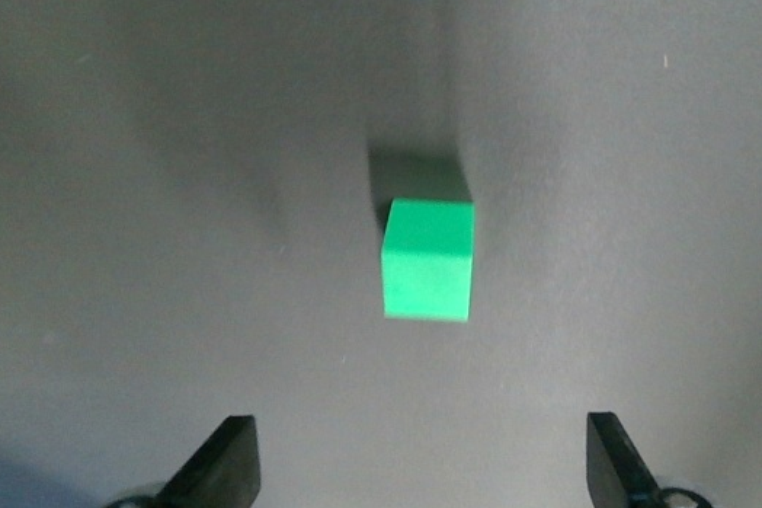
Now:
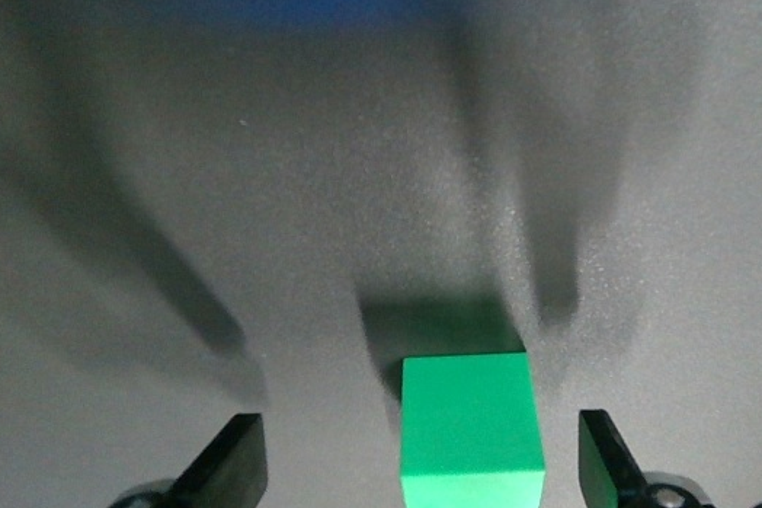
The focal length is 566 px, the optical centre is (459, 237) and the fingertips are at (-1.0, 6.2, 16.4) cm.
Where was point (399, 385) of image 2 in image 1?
[387, 216]
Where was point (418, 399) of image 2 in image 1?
[398, 218]
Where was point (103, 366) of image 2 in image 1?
[188, 187]
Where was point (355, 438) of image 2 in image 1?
[354, 273]
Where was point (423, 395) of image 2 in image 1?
[402, 217]
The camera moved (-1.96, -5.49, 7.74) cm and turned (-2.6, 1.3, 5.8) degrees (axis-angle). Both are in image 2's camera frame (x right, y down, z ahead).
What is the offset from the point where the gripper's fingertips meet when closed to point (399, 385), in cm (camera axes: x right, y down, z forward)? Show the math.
Same point in image 1: (387, 216)
Lens distortion: small
Corrected for the turn = (387, 216) rotated by (2.6, -1.3, -5.8) degrees = (371, 198)
Parallax in y = 198 − 385 = -187 px
Pixels from centre = 198 − 237 = -39 px
Depth = (focal length × move down − pixels from centre × move ahead) / parallax = (566 × (-5.49) − (-39) × 7.74) / (-187) = (-3107.34 − (-301.86)) / (-187) = -2805.48 / (-187) = 15.0 cm
Right of the camera = (x − centre x) × depth / focal length = (399 − 459) × 15.0 / 566 = -1.6 cm
Down from the camera = (y − centre y) × depth / focal length = (385 − 237) × 15.0 / 566 = 3.9 cm
From the fingertips = (right, down, depth) − fingertips = (-1.6, 3.9, 15.0) − (-1.0, 6.2, 16.4) = (-0.6, -2.3, -1.4) cm
Would closing now pinch that exact spot? no
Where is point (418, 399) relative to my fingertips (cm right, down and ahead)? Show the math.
Same point in image 1: (398, 218)
Lens distortion: small
Corrected for the turn = (398, 218) rotated by (2.6, -1.3, -5.8) degrees = (382, 199)
Parallax in y = 199 − 399 = -200 px
Pixels from centre = 199 − 237 = -38 px
Depth = (focal length × move down − pixels from centre × move ahead) / parallax = (566 × (-5.49) − (-38) × 7.74) / (-200) = (-3107.34 − (-294.12)) / (-200) = -2813.22 / (-200) = 14.1 cm
Right of the camera = (x − centre x) × depth / focal length = (418 − 459) × 14.1 / 566 = -1.0 cm
Down from the camera = (y − centre y) × depth / focal length = (399 − 237) × 14.1 / 566 = 4.0 cm
From the fingertips = (right, down, depth) − fingertips = (-1.0, 4.0, 14.1) − (-1.0, 6.2, 16.4) = (0.0, -2.2, -2.3) cm
Would closing now pinch that exact spot? no
